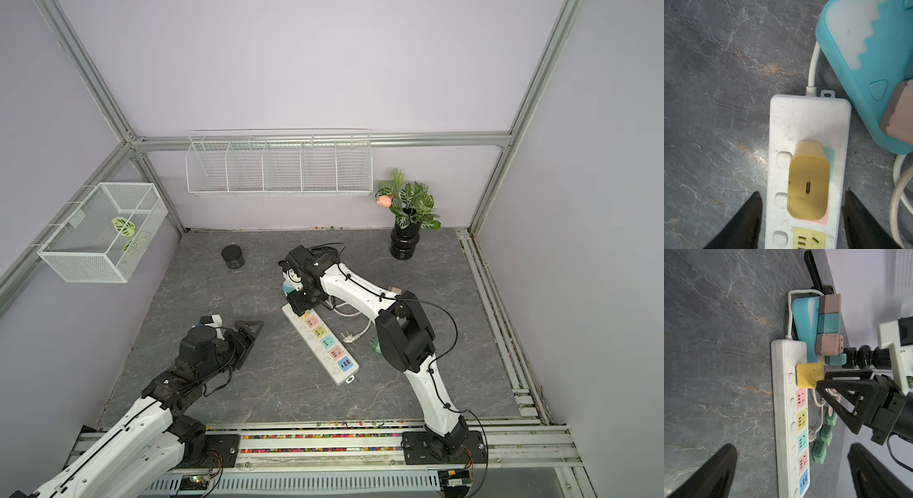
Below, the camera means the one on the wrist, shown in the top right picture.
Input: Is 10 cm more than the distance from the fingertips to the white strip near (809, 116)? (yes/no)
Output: yes
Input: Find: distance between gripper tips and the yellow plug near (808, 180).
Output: 1.4 cm
